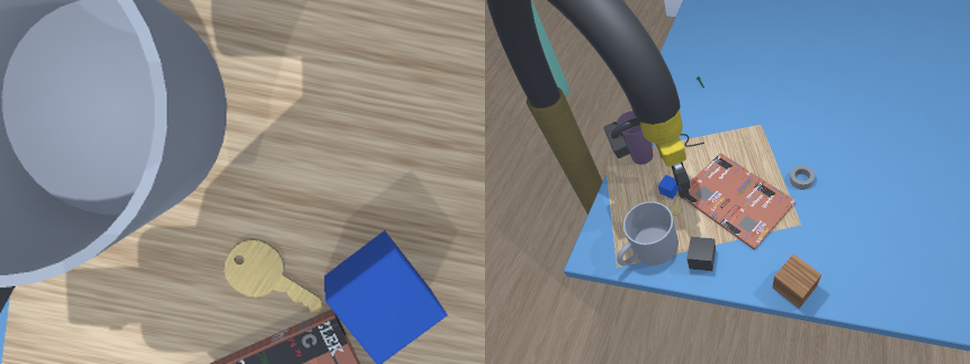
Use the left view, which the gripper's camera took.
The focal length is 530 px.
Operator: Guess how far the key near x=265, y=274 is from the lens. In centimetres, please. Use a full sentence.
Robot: Relative to the camera, the key near x=265, y=274 sits at a depth of 21.8 centimetres.
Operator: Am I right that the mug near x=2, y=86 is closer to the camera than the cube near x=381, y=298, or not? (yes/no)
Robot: No
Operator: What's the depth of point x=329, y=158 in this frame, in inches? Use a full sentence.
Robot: The camera sees point x=329, y=158 at a depth of 8.3 inches.
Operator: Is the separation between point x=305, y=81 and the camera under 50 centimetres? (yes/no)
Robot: Yes
